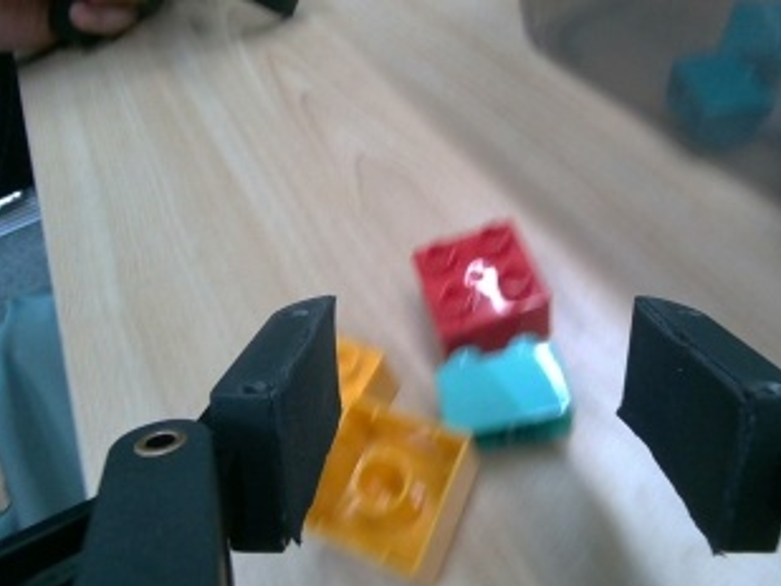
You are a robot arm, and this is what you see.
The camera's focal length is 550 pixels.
Estimate the little teal block's real width, not how big it looks in the image. (in meters) Leave out the unit.
Answer: 0.031
